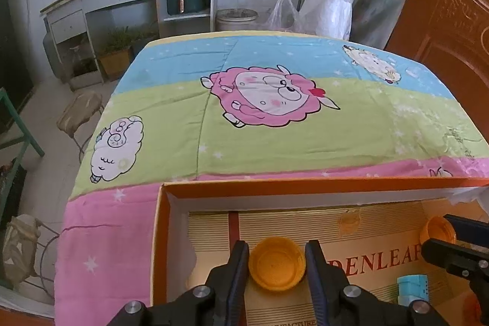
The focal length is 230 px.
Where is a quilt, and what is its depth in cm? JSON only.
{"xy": [281, 120], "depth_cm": 19.5}
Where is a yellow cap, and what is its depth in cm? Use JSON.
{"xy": [277, 264], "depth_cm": 11.9}
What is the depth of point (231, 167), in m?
0.161
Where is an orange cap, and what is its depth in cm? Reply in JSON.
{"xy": [436, 228], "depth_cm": 14.5}
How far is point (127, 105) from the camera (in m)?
0.186
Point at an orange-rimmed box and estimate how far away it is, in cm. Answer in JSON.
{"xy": [319, 185], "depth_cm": 12.8}
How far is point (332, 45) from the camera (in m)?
0.307
